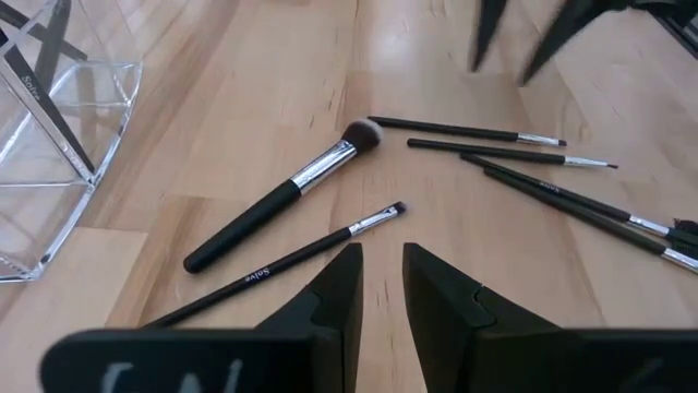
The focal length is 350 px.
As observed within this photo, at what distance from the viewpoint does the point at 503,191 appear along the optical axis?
21.5 cm

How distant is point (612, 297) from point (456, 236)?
82 mm

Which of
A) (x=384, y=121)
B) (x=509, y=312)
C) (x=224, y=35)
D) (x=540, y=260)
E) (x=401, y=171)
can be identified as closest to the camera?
(x=509, y=312)

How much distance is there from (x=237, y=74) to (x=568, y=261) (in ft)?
0.828

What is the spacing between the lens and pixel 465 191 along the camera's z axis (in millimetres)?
212

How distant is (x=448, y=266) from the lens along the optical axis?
86 mm

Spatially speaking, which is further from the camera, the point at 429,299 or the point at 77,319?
the point at 77,319

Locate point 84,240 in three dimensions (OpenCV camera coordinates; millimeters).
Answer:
(-133, 20, 174)

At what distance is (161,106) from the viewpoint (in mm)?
238

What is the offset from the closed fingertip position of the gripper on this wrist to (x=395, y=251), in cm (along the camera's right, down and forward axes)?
(1.2, 0.8, 7.4)

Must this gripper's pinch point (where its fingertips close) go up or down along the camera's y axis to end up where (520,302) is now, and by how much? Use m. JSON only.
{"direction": "down", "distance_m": 0.031}

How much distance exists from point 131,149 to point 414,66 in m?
0.217

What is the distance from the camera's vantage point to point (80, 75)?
0.818ft

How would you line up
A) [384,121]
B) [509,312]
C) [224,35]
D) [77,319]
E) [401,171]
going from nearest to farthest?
[509,312] → [77,319] → [401,171] → [384,121] → [224,35]

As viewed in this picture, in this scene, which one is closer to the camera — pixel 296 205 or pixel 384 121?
pixel 296 205

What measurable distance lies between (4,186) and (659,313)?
347 mm

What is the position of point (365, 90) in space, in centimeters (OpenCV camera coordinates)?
(1.1, -8.3, 26.6)

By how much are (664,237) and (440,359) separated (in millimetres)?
207

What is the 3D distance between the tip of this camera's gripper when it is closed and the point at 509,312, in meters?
0.050

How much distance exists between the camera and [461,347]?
2.43 inches

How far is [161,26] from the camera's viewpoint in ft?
0.981

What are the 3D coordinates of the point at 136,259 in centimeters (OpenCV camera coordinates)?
(-10.4, 2.9, 17.0)

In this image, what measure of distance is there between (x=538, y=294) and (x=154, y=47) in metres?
0.320

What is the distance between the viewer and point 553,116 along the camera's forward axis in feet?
0.868

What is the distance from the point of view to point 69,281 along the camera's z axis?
0.161 metres

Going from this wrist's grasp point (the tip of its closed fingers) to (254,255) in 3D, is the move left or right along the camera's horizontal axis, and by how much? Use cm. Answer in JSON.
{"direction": "left", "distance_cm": 5.8}
